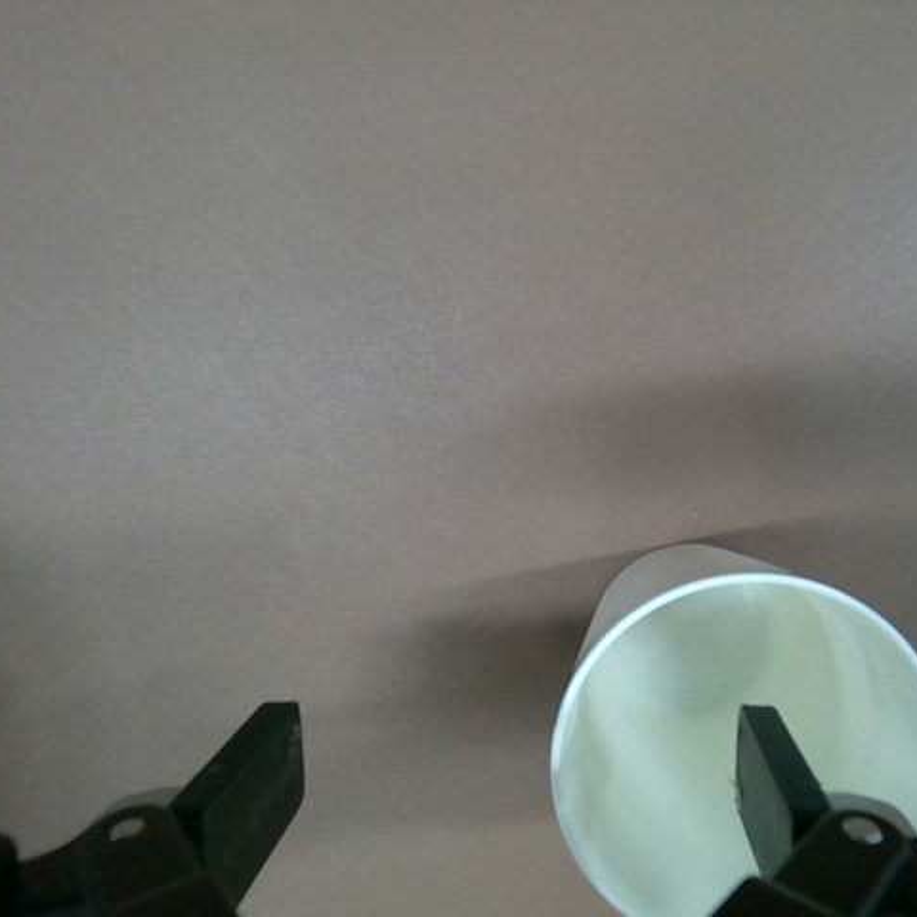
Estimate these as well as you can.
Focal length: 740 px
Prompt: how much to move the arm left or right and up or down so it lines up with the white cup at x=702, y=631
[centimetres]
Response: right by 5.1 cm and up by 0.7 cm

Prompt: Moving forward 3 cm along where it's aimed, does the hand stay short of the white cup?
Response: yes

